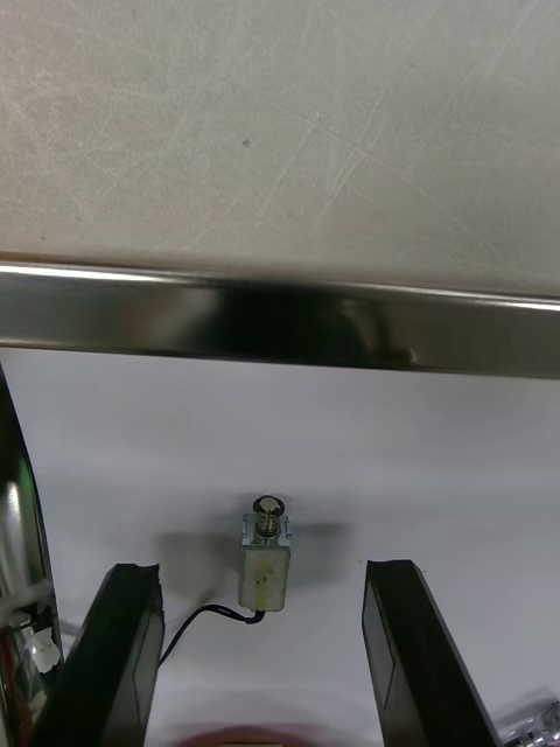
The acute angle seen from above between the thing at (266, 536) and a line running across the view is 86 deg.
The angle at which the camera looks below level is 67 deg.
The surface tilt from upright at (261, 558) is 86 deg.
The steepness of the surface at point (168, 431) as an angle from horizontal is 0 deg.
